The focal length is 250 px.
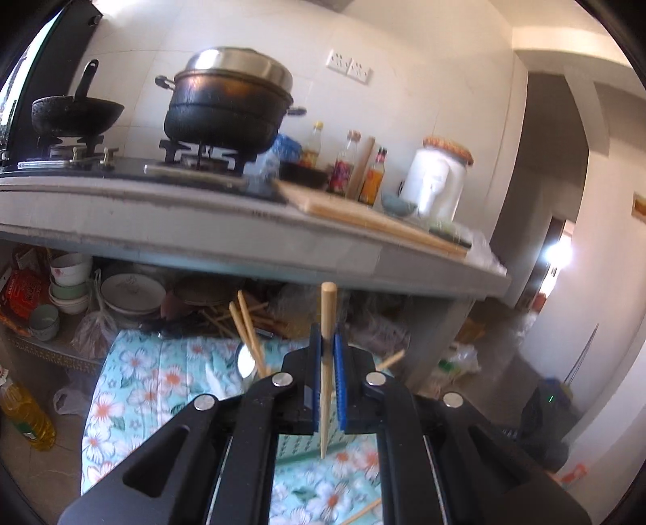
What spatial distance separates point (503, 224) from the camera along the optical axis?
3562 millimetres

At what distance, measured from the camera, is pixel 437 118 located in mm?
891

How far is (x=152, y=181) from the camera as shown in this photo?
0.275 m

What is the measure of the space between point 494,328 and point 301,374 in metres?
3.265

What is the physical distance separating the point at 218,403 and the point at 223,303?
1.840 ft

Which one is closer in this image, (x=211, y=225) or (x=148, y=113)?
(x=211, y=225)

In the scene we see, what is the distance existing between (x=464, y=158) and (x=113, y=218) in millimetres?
978

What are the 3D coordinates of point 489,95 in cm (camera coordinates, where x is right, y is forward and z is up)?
(95.6, 91.3, 101.9)

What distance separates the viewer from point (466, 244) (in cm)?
55.4

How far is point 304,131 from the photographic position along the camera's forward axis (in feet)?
2.478

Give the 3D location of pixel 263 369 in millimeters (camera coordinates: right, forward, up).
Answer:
(-65, 247, -105)

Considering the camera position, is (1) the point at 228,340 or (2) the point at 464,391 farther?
(2) the point at 464,391

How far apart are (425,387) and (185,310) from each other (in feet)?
2.987

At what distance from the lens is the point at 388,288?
0.487 metres

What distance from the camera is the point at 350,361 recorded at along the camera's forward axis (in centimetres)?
8.8

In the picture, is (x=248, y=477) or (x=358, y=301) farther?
(x=358, y=301)

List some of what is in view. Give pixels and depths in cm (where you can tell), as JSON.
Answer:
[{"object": "wok", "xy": [76, 113]}, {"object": "black pot", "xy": [229, 105], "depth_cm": 34.8}, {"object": "spoon", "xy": [246, 359]}, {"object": "loose chopstick", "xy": [362, 512]}, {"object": "floral cloth", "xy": [161, 383], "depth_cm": 29.8}, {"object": "white jar", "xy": [437, 177], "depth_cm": 72.3}]

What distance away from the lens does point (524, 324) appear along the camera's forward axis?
3.021 m
